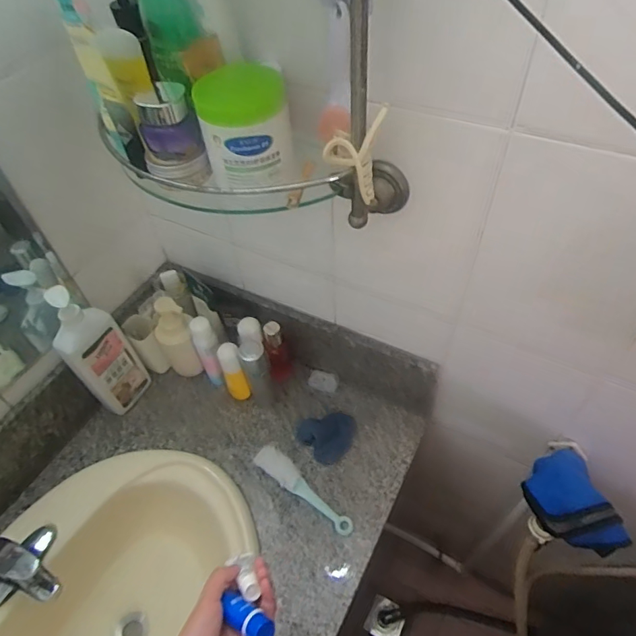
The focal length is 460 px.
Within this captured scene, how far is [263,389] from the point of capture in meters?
0.93

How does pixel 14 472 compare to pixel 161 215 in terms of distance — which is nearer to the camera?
pixel 14 472

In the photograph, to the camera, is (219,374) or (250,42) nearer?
(250,42)

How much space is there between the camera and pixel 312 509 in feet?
2.56

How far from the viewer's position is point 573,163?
0.46 m

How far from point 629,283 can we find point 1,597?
99.2 cm

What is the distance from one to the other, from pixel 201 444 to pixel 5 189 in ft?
1.74

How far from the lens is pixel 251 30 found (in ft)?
1.68

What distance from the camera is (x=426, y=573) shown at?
135.7 cm

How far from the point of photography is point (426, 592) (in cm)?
134.9

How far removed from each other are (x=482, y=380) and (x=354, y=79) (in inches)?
19.80

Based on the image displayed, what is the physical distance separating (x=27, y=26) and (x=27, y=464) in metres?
0.70

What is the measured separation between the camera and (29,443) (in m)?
0.82

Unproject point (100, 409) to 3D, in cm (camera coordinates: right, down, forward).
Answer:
(-44.0, 18.6, 93.6)

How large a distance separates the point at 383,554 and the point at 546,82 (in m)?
1.33

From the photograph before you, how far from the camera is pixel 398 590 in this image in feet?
4.47

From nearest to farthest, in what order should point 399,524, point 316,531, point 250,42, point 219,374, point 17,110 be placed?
point 250,42 < point 17,110 < point 316,531 < point 219,374 < point 399,524

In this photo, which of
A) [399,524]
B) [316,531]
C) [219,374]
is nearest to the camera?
[316,531]

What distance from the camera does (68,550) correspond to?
787mm

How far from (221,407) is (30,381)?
33.5 cm

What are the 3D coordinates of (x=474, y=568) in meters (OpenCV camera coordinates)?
(0.447, 0.717, 1.326)

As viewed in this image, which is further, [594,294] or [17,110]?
[17,110]

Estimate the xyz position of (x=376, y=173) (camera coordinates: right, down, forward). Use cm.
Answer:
(7.0, -17.1, 54.8)
